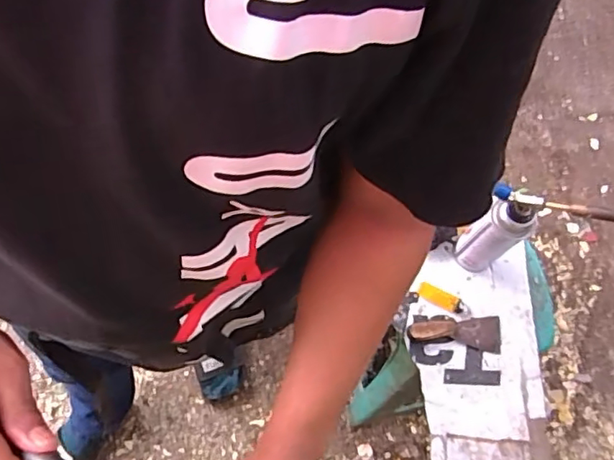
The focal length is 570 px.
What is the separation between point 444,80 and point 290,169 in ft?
0.261

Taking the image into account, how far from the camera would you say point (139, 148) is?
233mm

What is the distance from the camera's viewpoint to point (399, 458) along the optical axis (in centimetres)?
123.0

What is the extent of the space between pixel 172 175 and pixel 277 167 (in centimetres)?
4.7

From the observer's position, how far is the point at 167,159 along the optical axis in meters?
0.242

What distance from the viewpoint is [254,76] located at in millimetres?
209

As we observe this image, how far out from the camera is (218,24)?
7.64 inches

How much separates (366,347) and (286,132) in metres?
0.236

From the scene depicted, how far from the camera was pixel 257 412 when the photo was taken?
124.9 centimetres

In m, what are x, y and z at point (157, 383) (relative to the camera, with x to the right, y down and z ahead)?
(-0.331, 0.341, 1.265)

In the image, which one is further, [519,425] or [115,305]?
[519,425]

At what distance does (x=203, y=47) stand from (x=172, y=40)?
1.1 cm

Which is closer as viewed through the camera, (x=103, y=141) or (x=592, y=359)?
(x=103, y=141)

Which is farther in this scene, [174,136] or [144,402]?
[144,402]

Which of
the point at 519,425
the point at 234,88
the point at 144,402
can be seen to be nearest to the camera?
the point at 234,88

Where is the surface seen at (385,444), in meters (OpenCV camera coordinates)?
(0.172, 0.469, 1.245)

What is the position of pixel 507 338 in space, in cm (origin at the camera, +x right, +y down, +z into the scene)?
(31.0, 16.7, 88.0)

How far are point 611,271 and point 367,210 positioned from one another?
117.6 cm

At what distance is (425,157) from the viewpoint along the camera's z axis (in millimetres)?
318

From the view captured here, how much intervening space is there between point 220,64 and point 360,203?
0.213 meters

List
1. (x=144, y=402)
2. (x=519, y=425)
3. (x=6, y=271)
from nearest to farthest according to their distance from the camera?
1. (x=6, y=271)
2. (x=519, y=425)
3. (x=144, y=402)

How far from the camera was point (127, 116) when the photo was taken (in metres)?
0.217

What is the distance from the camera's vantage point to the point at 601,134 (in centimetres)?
144.5
